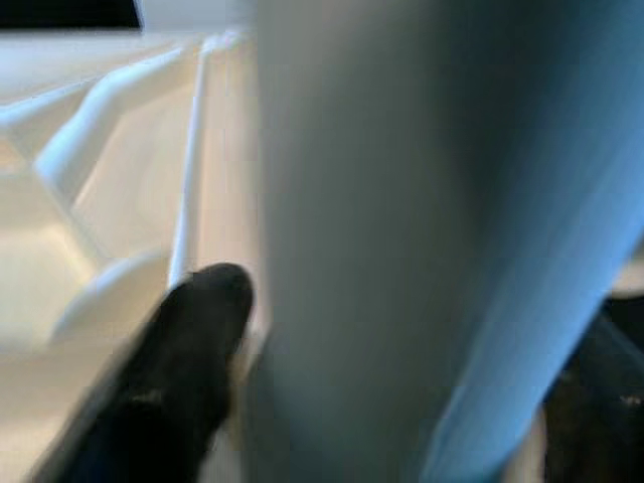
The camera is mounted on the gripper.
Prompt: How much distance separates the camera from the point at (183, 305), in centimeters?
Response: 6.9 cm

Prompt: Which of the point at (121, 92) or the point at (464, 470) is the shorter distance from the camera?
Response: The point at (464, 470)

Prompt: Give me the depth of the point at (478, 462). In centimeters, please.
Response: 6.2 cm

